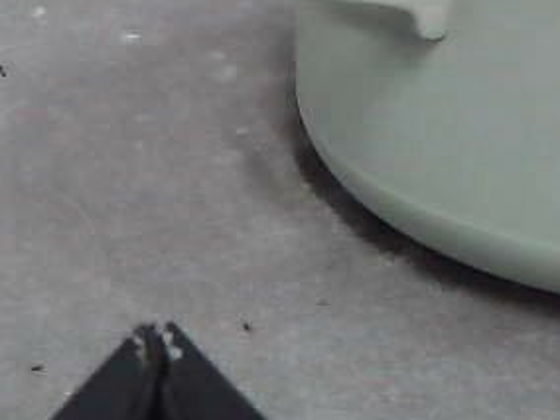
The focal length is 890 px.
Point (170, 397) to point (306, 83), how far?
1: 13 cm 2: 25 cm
2
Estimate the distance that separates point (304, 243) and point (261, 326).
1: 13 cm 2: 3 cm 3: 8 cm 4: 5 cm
4
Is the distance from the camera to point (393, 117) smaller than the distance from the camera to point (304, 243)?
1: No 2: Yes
2
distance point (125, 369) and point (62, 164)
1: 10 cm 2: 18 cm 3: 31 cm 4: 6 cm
3
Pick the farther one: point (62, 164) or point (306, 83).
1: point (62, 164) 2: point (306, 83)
1
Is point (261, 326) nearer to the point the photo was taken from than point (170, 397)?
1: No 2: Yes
1
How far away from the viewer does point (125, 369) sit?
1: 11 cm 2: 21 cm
1
